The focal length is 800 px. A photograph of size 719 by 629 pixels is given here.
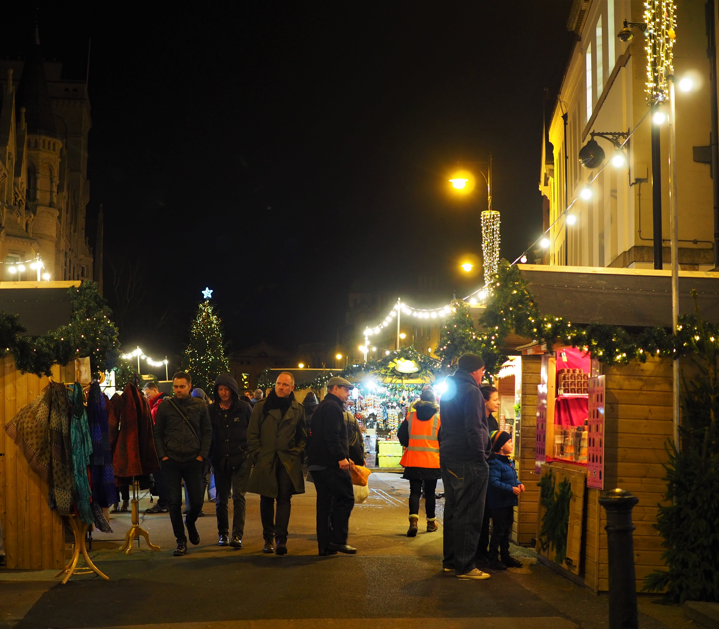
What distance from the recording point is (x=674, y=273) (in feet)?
25.7

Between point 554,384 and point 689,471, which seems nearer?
point 689,471

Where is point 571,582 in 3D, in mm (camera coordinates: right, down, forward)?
(2096, 2654, 7926)

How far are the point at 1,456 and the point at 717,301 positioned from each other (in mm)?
7523

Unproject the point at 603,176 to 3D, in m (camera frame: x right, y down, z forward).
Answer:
(6.15, -3.48, 20.20)

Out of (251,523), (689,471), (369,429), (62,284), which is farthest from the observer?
(369,429)

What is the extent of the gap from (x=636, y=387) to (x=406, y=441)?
4.24 metres

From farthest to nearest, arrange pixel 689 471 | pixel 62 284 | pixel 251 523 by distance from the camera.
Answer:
pixel 251 523, pixel 62 284, pixel 689 471

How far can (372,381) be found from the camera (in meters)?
22.3

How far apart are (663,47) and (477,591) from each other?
22.8 feet

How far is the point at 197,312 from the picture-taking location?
4906cm

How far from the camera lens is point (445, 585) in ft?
25.0

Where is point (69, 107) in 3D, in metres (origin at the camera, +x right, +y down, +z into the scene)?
(-20.67, -14.76, 57.12)

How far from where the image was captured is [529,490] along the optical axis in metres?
10.2

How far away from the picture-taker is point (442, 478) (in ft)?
26.5

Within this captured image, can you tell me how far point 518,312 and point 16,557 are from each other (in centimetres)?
575

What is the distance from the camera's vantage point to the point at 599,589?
7.40m

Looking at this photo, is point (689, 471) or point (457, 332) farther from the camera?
point (457, 332)

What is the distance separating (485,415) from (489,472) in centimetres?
87

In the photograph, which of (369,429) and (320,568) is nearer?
(320,568)

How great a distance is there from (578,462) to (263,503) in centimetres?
361

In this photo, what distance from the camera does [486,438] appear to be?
805cm

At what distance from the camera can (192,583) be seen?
759cm
